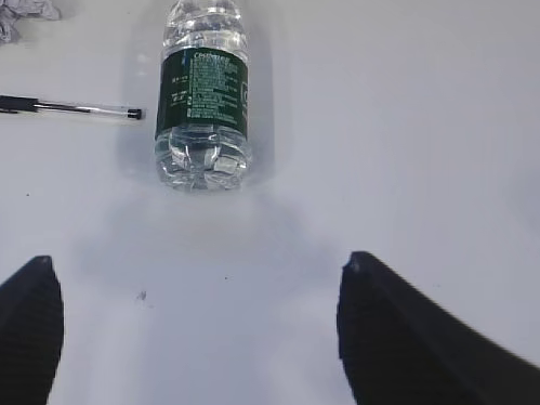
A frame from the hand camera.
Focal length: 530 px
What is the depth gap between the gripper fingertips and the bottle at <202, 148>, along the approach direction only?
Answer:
Close to 19.7 centimeters.
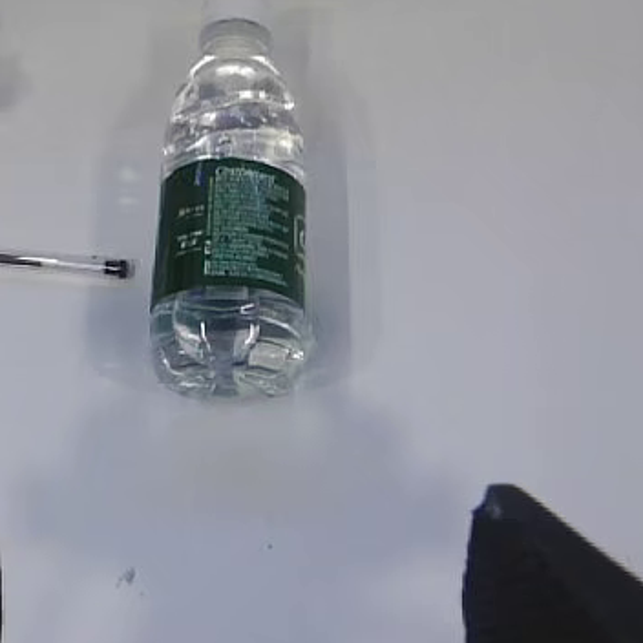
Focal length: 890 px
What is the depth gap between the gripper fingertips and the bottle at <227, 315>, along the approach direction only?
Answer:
Close to 19.8 centimeters.
